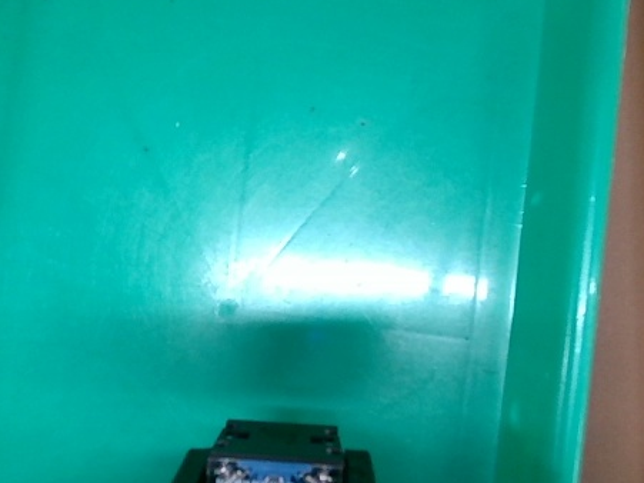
If you stretched a string from the spot at pixel (503, 153) straight to the spot at pixel (517, 222), how long would it be, in millimetres? 27 mm.
Between the spot at pixel (556, 275) and the spot at pixel (153, 117), what's the distance, in millimetres? 160 mm.
Tell me how far into the scene the spot at pixel (430, 219) sits, measured from the camera. I need it in millimetres. 210 mm.
Along the viewing direction, how far away is the spot at pixel (153, 117), in millimetres? 216 mm.
How far off is the spot at pixel (643, 332) from whoever took this picture, in millimetres? 203 mm.
What's the depth to the spot at pixel (517, 222), in millimetres? 209 mm.
From the spot at pixel (430, 219), how far is the spot at pixel (643, 332), in millimetres? 89 mm.
